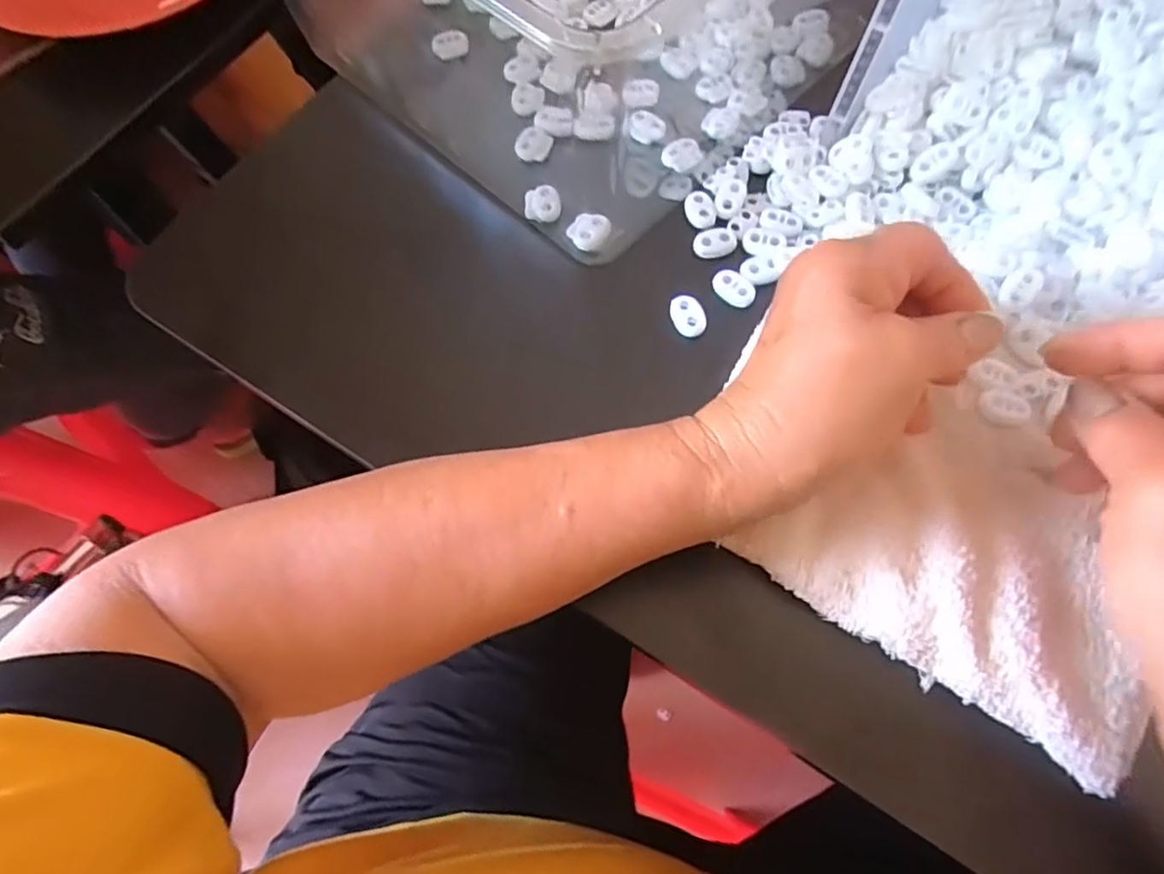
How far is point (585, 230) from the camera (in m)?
0.344
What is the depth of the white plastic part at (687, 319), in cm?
32.3
